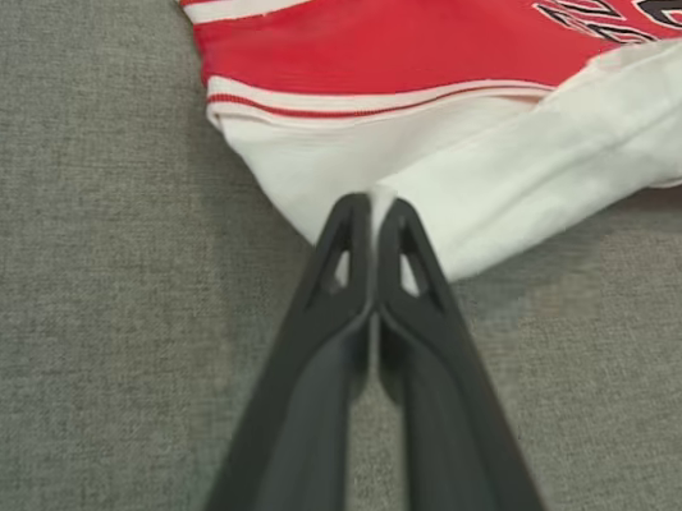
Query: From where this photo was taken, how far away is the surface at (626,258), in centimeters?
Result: About 22.4 centimeters.
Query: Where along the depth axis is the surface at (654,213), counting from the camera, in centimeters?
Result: About 23.9 centimeters.
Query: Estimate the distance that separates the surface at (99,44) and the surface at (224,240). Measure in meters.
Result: About 0.081 meters.
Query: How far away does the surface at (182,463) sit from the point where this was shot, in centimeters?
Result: About 15.2 centimeters.
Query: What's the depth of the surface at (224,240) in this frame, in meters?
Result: About 0.179 meters.
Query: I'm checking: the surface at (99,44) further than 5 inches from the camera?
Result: Yes.
